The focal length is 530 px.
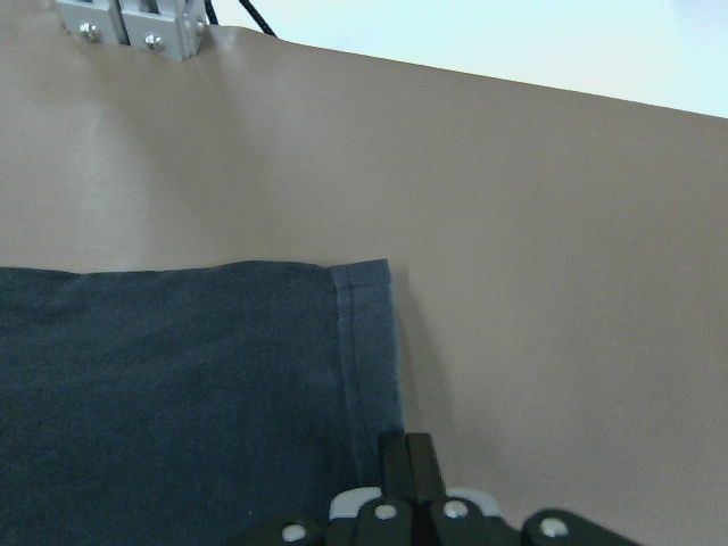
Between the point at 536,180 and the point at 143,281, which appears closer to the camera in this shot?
the point at 143,281

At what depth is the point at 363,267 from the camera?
221mm

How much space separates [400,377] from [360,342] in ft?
0.09

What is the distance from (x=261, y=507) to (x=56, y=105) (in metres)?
0.24

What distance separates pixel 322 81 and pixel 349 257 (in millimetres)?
121

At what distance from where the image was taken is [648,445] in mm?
211

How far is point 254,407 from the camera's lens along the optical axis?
0.619ft

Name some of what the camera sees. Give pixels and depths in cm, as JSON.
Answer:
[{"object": "shirt", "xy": [171, 365], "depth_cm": 19.6}]

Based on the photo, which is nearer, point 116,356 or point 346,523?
point 346,523

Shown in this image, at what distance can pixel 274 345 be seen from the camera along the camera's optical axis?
0.660ft

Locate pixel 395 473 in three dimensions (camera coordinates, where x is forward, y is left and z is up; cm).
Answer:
(13.7, -0.8, -5.3)

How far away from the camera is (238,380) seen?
0.19 m

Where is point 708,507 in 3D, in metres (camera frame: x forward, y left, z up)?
(0.199, -0.131, -0.090)

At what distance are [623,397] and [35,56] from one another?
0.35 meters

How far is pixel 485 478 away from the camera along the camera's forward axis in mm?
197

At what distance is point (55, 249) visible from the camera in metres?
0.23

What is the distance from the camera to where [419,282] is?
244 mm
